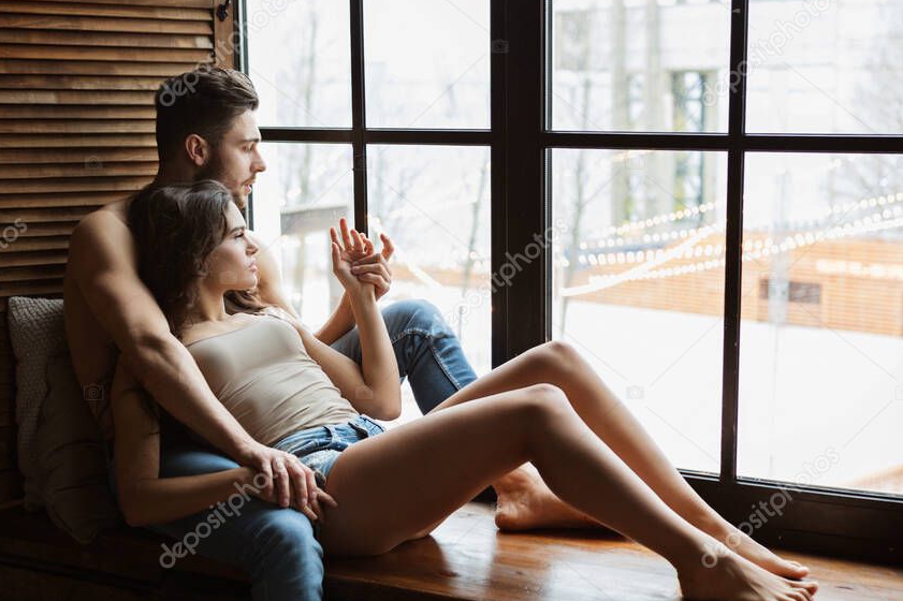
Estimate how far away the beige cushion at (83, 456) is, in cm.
246.1
